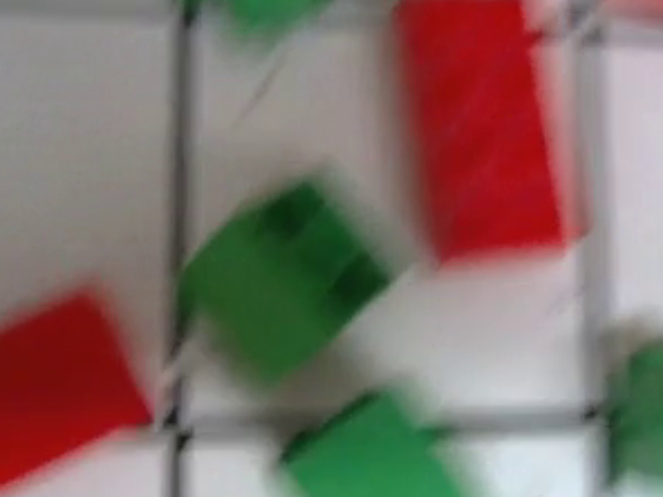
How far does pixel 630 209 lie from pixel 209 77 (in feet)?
0.355

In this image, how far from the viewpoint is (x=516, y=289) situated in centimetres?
21.2

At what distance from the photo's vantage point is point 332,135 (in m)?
0.215

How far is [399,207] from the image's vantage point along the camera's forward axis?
213 mm

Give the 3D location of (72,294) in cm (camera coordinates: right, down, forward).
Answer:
(-5.7, 1.0, 20.4)

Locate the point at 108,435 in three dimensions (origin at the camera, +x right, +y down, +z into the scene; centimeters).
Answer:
(-4.5, 3.8, 18.5)

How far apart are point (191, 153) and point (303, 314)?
2.00 inches

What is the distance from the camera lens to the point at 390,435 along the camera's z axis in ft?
0.568

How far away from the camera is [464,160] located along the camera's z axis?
7.74 inches

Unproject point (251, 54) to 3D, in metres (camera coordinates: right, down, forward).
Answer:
(-0.018, -0.046, 0.216)

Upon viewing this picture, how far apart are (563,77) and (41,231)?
5.15 inches

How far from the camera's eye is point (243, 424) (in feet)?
0.664

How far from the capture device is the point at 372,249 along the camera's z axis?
0.655 ft

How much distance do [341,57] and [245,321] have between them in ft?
0.234

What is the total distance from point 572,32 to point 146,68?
0.106 metres

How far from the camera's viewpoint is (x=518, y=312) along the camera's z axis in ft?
0.694

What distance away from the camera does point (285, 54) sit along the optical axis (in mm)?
217
